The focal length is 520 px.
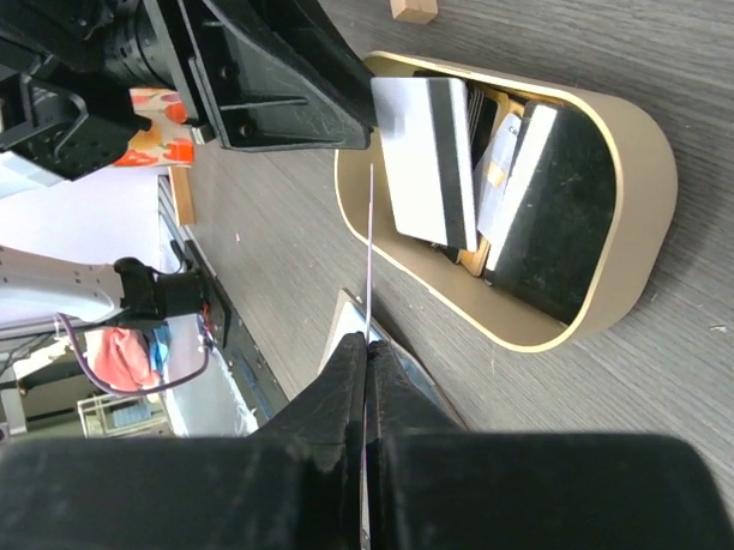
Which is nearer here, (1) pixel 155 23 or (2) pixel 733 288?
(2) pixel 733 288

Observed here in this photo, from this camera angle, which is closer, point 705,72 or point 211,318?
point 705,72

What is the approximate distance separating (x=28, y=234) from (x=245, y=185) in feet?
1.838

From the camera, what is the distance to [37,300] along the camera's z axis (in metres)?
0.564

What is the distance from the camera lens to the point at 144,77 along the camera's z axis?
0.298m

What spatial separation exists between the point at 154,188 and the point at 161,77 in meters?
0.747

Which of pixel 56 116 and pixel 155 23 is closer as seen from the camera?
pixel 155 23

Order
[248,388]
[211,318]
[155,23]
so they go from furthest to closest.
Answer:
[211,318] > [248,388] > [155,23]

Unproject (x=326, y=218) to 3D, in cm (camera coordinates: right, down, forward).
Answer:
(-3.2, -4.6, 42.8)

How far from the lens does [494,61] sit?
25.6 centimetres

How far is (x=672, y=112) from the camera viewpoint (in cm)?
18.7

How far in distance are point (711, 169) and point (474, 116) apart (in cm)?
10.0

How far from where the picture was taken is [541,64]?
0.233 m

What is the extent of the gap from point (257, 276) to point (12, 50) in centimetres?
33.6

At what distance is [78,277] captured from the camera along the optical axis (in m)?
0.608

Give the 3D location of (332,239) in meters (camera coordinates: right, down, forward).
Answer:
(-0.027, -0.029, 0.425)

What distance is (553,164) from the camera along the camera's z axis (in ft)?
0.703

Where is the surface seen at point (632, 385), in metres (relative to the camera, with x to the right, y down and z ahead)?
(0.112, 0.046, 0.214)

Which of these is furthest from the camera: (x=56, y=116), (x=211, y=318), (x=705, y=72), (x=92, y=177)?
(x=92, y=177)

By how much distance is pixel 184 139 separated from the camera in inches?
28.14

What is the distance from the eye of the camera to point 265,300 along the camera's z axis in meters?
0.577

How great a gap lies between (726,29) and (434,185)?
0.424 feet
